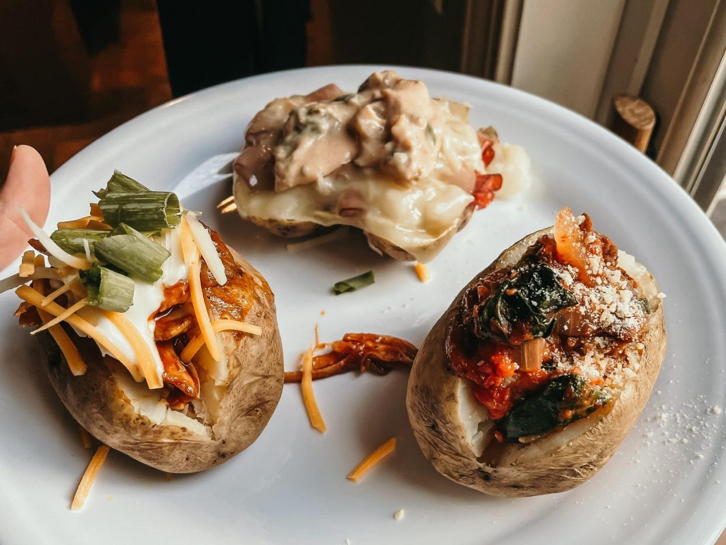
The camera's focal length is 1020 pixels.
> Tell me if the split potato at pixel <542, 452> would slide into a 6 inches opening without touching the sides. (Y/N)
Y
> Tell me if the baked potato at pixel <165, 319> would slide into a 2 inches opening without touching the sides. (Y/N)
N
> Tell me if the marinara topped potato at pixel <540, 365> would slide into a 6 inches opening without touching the sides. (Y/N)
Y
> Tell me if the creamy mushroom topped potato at pixel <373, 166> would slide into a 6 inches opening without touching the sides. (Y/N)
Y
> The marinara topped potato at pixel <540, 365> and the creamy mushroom topped potato at pixel <373, 166>: which one is nearer to the camera?
the marinara topped potato
> From end to end, how long is the shredded cheddar cheese at pixel <197, 290>? (in inches)
about 1.8 inches
